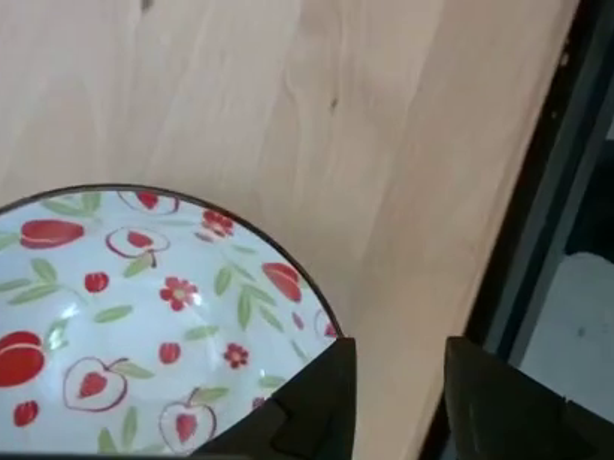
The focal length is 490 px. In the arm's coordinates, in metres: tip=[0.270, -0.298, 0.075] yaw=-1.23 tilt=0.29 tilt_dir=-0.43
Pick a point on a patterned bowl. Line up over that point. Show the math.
Patterned bowl: pixel (105, 321)
Spot straight below the gripper: (324, 294)
Offset right in the image ≈ -0.078 m
Offset up in the image ≈ -0.004 m
Image right, in the arm's axes = (cos(yaw), sin(yaw)) = (cos(-1.23), sin(-1.23)) = (0.334, -0.942)
Image up, in the arm's axes = (-sin(yaw), cos(yaw)) = (0.942, 0.334)
Move = offset right × image right + offset up × image up = -0.078 × (0.334, -0.942) + (-0.004) × (0.942, 0.334) = (-0.030, 0.072) m
Goal = tip + move = (0.270, -0.298) + (-0.030, 0.072) = (0.240, -0.226) m
Length of the move = √((-0.030)² + 0.072²) = 0.078 m
Lined up before the move (within 0.02 m)? 0.078 ≥ 0.02, so no
